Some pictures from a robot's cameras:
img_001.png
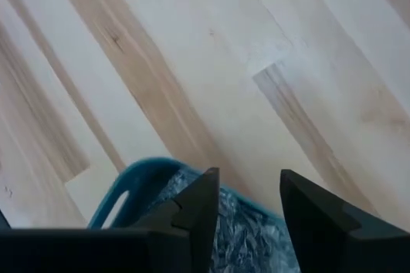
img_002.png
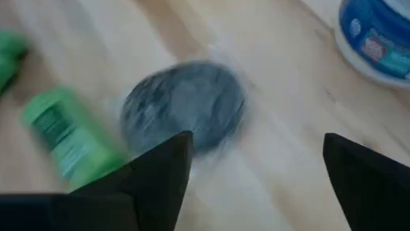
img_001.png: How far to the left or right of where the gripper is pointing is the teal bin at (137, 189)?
7.2cm left
